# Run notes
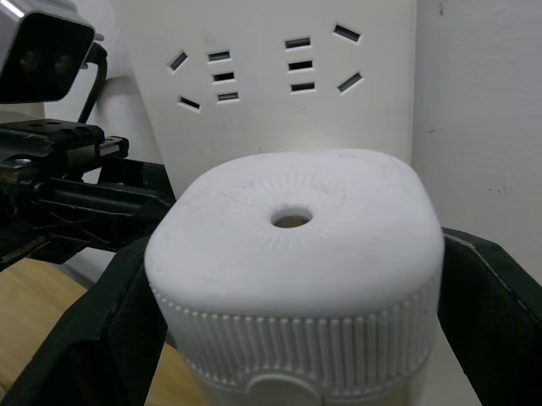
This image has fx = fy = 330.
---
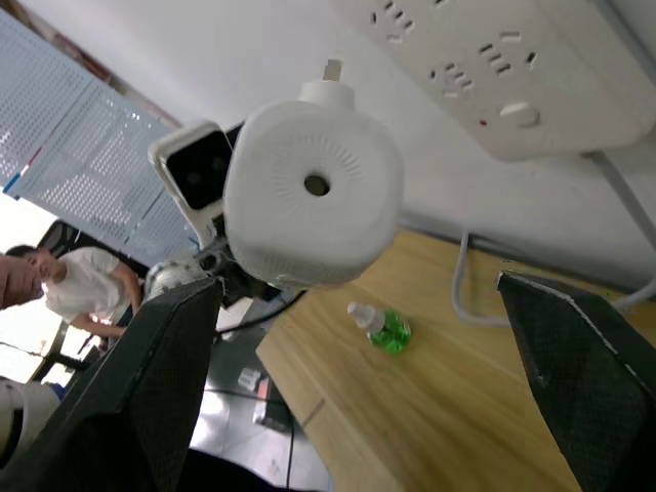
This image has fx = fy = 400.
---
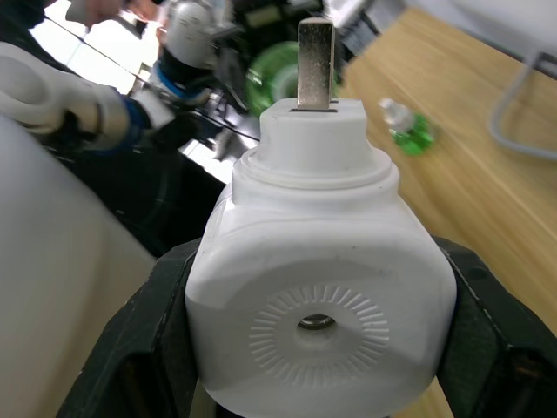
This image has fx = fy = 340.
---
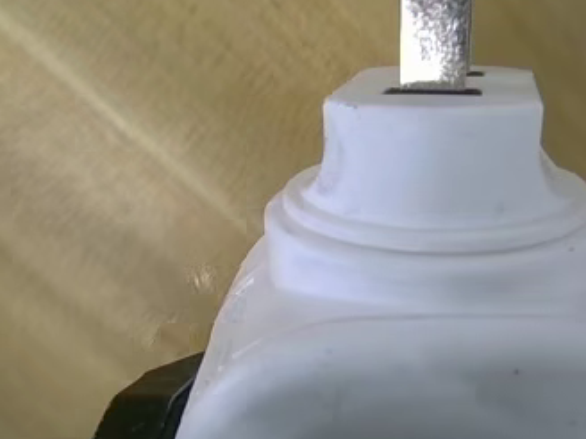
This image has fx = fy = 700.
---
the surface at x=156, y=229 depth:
12.2 cm
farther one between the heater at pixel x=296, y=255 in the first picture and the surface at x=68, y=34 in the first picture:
the surface at x=68, y=34 in the first picture
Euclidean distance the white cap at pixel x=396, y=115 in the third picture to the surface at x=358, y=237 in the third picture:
34.7 cm
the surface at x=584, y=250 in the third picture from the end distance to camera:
33.9 cm
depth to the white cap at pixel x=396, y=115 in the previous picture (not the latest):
37.2 cm
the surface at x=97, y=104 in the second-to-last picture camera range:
31.4 cm
